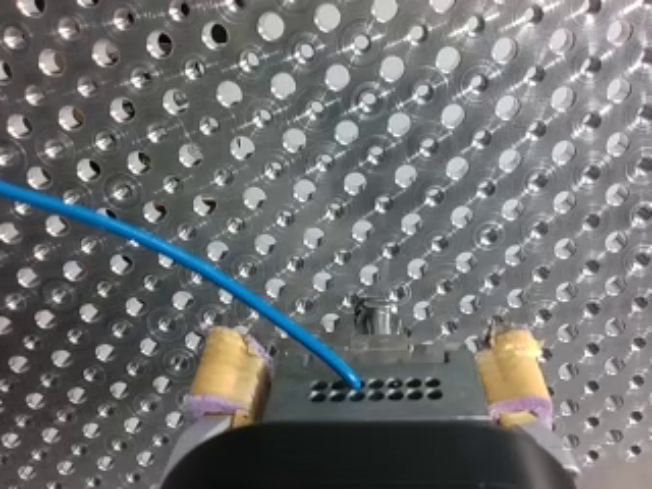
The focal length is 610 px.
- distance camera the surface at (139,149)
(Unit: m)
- Around 0.237 m.
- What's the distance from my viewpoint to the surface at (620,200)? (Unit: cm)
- The depth is 23.6 cm.
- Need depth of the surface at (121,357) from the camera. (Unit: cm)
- 27.3 cm, roughly.
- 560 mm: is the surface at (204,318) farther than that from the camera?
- no
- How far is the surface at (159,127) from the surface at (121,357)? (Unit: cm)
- My estimate is 10.5 cm.
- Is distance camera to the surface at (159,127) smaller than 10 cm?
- no
